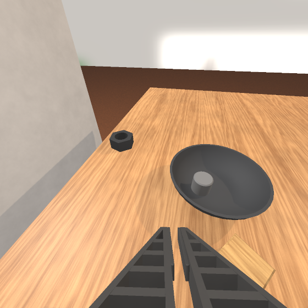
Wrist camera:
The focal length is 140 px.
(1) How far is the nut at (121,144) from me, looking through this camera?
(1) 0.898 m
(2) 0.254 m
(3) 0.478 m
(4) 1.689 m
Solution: 2
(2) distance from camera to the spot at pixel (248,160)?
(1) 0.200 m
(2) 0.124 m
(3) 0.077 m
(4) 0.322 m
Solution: 1
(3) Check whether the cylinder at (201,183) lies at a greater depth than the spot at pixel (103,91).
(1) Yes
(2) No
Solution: 2
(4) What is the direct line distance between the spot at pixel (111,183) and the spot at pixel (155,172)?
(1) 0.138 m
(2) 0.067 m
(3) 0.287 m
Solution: 2
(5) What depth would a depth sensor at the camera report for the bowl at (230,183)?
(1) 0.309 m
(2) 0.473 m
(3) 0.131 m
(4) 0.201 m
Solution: 4
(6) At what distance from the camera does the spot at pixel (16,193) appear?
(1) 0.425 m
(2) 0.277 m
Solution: 1
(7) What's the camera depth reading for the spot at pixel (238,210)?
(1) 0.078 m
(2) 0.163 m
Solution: 2
